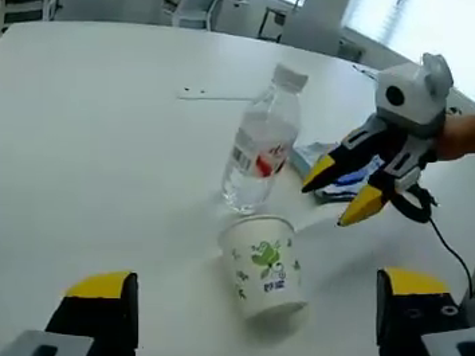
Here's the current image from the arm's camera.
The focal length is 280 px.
Let's figure out how wide the bottle is. (in centimeters)
=> 5.5 centimetres wide.
I need to know which is nearer the camera, the white cap seen at (290, 79) or the cup.
=> It's the cup.
Looking at this photo, what's the depth of the bottle in centimeters?
=> The depth is 27.0 centimetres.
